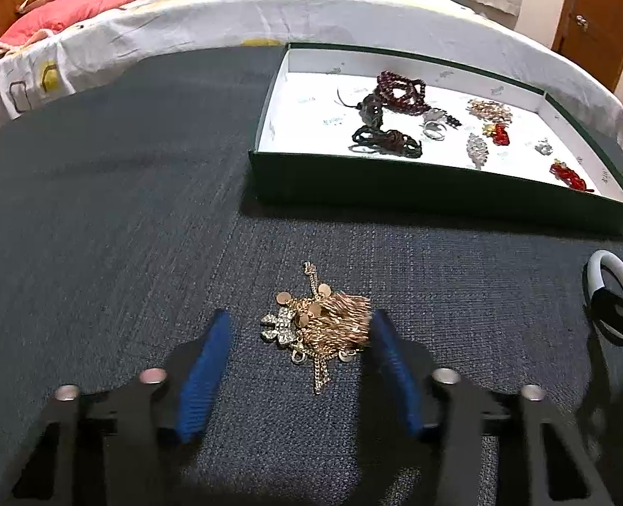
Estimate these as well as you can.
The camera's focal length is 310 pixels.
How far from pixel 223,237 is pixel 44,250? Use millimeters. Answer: 121mm
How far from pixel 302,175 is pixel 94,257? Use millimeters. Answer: 121mm
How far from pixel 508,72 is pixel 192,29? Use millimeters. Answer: 568mm
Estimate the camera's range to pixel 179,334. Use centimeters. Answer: 11.8cm
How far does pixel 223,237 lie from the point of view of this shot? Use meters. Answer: 0.150m
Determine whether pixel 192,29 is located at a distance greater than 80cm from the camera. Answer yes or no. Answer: No
